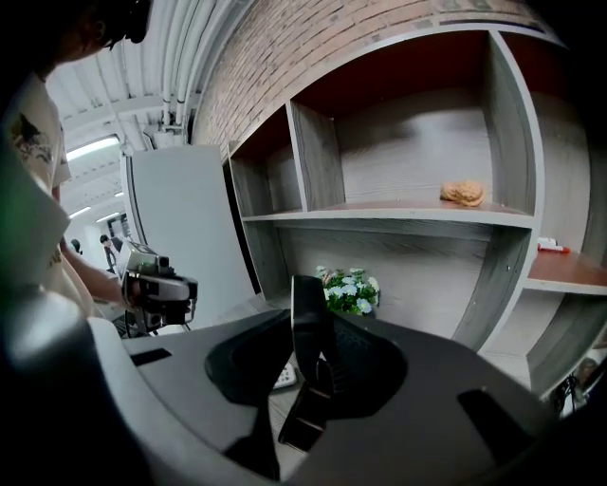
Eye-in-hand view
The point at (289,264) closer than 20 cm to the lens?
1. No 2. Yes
1. No

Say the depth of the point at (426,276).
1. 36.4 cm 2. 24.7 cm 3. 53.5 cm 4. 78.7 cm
2. 24.7 cm

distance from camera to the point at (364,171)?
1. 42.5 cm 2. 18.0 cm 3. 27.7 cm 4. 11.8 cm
3. 27.7 cm

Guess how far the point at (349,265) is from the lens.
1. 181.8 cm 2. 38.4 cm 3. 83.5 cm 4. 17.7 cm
2. 38.4 cm

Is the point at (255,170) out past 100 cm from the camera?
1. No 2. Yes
1. No

